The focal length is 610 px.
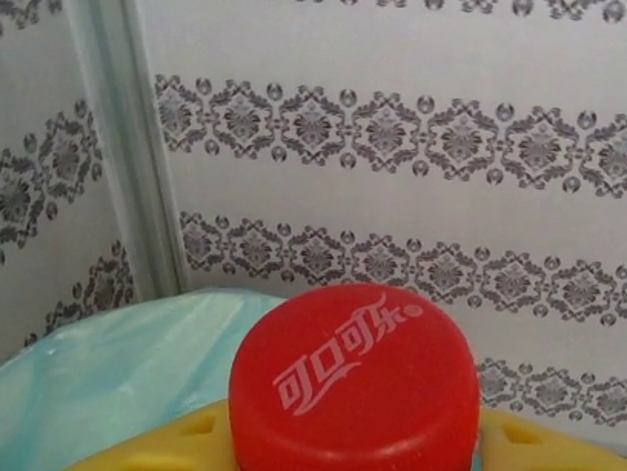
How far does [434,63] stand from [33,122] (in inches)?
11.21

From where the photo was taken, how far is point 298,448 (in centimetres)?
6.3

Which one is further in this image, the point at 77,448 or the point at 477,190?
the point at 477,190

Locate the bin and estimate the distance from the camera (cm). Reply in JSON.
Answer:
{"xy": [63, 388], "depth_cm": 35.1}

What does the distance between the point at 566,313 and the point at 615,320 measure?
0.044m

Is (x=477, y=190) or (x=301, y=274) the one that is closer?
(x=477, y=190)

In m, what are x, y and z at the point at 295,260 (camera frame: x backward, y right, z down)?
(-0.579, -0.016, 0.024)

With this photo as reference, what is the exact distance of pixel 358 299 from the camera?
3.13 inches

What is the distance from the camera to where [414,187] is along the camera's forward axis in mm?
501

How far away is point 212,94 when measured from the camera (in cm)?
49.7

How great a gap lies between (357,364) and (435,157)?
427 mm

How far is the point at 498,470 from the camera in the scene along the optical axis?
0.070 meters

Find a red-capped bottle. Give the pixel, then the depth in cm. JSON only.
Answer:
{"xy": [355, 414], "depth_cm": 6.5}

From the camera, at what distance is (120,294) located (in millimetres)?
574

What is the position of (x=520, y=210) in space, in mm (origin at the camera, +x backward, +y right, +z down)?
(-487, 170, -21)

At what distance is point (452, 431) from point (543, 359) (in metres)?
0.558

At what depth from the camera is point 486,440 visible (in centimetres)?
7.7

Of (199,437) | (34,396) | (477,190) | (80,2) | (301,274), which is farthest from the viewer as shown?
(301,274)

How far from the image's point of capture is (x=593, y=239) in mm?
485
